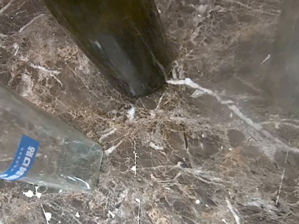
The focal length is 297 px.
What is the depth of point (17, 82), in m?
0.389
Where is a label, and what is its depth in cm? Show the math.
Location: (21, 156)
Edge pixels: (7, 180), (34, 140)
Apparent size = sqrt((34 - 7)**2 + (180 - 140)**2) = 48 px
Real size ~ 3.4 cm
Depth = focal length * real size / apparent size = 297 * 3.4 / 48 = 21.0 cm
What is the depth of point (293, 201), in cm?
26.6
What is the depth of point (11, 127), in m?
0.196
